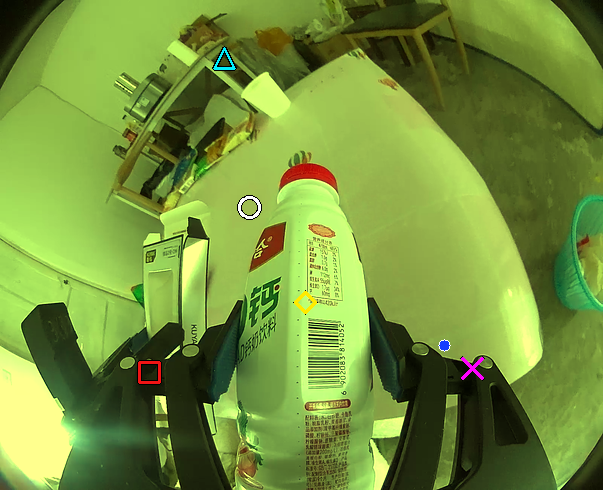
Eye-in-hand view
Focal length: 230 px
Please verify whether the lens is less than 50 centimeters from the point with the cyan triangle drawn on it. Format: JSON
{"answer": false}

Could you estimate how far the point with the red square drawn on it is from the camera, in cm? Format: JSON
{"answer_cm": 6.4}

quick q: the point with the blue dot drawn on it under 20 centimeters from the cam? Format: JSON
{"answer": true}

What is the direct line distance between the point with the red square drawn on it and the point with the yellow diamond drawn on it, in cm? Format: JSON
{"answer_cm": 7.0}

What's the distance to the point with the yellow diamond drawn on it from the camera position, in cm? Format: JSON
{"answer_cm": 8.6}

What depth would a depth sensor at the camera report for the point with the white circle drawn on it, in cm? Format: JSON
{"answer_cm": 32.0}

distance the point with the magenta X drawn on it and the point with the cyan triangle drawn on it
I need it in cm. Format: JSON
{"answer_cm": 179.0}

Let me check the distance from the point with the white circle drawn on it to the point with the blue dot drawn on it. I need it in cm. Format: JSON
{"answer_cm": 28.9}

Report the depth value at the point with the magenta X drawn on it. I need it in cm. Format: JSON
{"answer_cm": 6.1}

